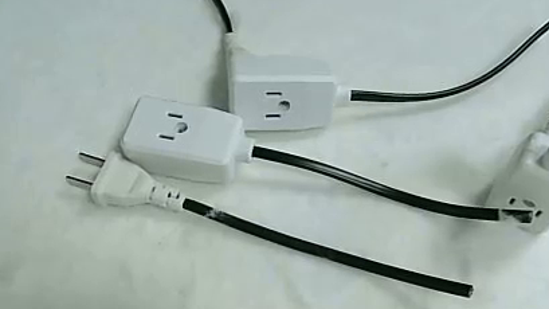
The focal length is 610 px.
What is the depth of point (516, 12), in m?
0.341
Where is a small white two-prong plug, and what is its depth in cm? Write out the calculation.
Pixel: (121, 183)
Opposite edges: (114, 206), (139, 166)
Apparent span = √((139 − 114)² + (206 − 166)²) = 47 px
Real span ≈ 2.0 cm
Depth = focal length × real span ÷ apparent span = 610 × 2.0 ÷ 47 = 26.0 cm
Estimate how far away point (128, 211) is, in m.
0.273
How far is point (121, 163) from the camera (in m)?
0.266
